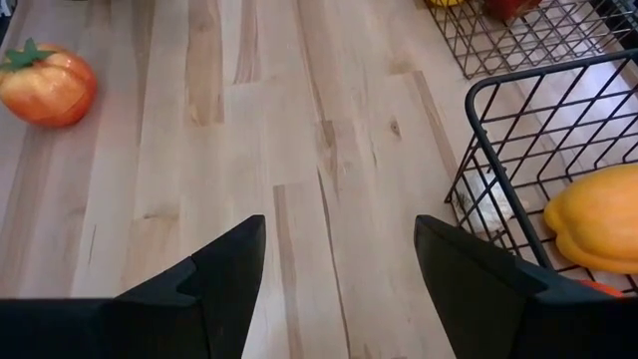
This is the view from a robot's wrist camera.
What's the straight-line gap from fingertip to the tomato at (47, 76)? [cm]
About 34.5 centimeters from the tomato at (47, 76).
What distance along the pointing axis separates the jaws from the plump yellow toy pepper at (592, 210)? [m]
Close to 0.105 meters.
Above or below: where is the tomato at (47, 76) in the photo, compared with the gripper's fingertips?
The tomato at (47, 76) appears above the gripper's fingertips in the photo.
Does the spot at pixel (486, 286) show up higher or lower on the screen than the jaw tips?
The spot at pixel (486, 286) is lower in the 2D image.
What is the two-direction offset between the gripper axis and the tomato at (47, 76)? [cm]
The sideways and vertical offset from the gripper's axis to the tomato at (47, 76) is 26.5 centimeters left and 3.8 centimeters up.
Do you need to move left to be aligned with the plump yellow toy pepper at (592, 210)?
no
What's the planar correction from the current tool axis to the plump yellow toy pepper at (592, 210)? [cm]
The gripper should go 17.9 centimeters right and 4.4 centimeters down.
